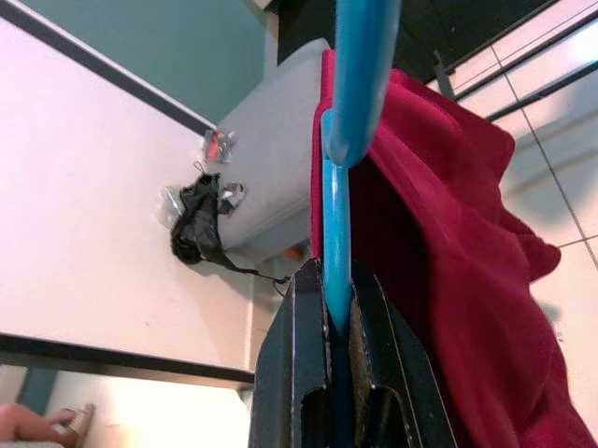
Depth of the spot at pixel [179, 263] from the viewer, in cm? Close to 111.0 cm.
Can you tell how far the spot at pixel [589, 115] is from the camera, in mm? Roughly 809 mm.
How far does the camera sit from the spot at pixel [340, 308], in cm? That's 8.1 cm.
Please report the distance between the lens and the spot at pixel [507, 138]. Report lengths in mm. The depth is 245 mm.
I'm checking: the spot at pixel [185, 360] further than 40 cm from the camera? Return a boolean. true
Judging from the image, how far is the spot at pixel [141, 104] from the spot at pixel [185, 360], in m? Best guess: 0.817 m.
